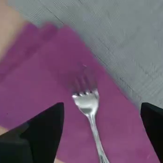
[INFO] depth reading for the steel fork @ (90,117) (centimetres): 18.0
[INFO] the steel fork @ (90,117) vertical offset from gripper line, end-effector frame (centimetres): down by 4.3
[INFO] the steel fork @ (90,117) left/right of gripper: left
